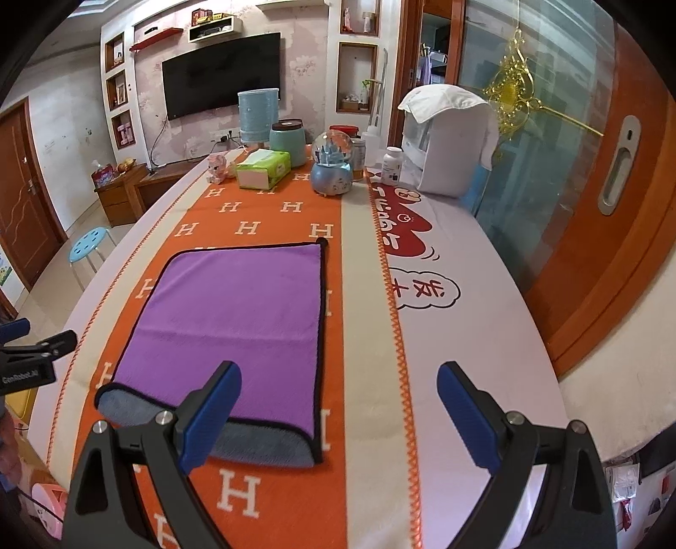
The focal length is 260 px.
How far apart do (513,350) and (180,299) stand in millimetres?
509

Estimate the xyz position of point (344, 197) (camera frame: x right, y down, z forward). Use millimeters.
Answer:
(14, -216, 577)

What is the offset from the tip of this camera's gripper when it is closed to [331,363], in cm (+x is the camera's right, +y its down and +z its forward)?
(-1.1, 5.0, 16.9)

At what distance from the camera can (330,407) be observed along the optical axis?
10.26 inches

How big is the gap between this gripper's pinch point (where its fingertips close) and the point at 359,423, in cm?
16.1

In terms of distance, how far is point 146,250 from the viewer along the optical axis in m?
0.434

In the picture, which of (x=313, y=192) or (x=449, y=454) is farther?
(x=313, y=192)

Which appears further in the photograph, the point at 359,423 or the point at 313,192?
the point at 313,192

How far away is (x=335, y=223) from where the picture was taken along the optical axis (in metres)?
0.502

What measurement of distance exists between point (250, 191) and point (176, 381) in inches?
19.71

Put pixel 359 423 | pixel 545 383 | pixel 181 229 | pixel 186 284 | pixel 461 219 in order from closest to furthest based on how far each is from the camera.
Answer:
pixel 359 423
pixel 545 383
pixel 186 284
pixel 181 229
pixel 461 219

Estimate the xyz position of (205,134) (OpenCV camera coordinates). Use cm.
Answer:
(-122.3, -142.0, 181.7)

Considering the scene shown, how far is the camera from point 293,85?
1578 millimetres

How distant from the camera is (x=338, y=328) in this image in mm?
334

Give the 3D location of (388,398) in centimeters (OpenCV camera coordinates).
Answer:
(5.6, 12.1, 27.0)

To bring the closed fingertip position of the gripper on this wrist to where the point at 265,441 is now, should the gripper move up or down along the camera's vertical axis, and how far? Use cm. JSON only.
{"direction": "down", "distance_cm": 10.9}

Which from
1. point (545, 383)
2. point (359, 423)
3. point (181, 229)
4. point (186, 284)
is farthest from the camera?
point (181, 229)

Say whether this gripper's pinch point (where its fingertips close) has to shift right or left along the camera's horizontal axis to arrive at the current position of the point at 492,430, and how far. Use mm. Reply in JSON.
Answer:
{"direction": "right", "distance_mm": 50}

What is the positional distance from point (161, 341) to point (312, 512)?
0.287 meters

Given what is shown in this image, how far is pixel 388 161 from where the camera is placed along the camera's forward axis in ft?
1.972

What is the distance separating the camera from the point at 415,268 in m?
0.422

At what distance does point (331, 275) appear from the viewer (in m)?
0.399

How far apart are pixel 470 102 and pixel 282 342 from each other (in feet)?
1.998

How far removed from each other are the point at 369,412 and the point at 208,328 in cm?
23.1

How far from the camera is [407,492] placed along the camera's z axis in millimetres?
195

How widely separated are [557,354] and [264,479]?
1.436 ft

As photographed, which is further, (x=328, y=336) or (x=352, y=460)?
(x=328, y=336)
